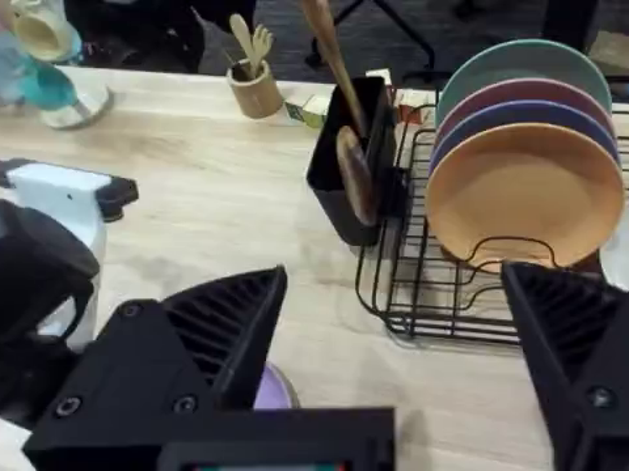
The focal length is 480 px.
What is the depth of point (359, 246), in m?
0.54
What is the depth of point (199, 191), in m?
0.61
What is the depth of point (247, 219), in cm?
58.0
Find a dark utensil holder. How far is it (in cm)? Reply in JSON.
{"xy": [324, 155], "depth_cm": 46.7}
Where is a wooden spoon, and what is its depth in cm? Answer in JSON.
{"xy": [330, 52], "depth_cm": 48.8}
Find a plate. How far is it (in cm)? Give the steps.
Position in the image: (528, 182)
Endpoints: (425, 205), (623, 187)
Apparent span = sqrt((623 - 425)**2 + (205 - 187)**2) = 199 px
Actual span ~ 17.3 cm
Distance from the camera = focal length * actual span / apparent span = 480 * 17.3 / 199 = 41.7 cm
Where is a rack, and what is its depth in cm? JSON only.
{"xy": [435, 298], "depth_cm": 49.6}
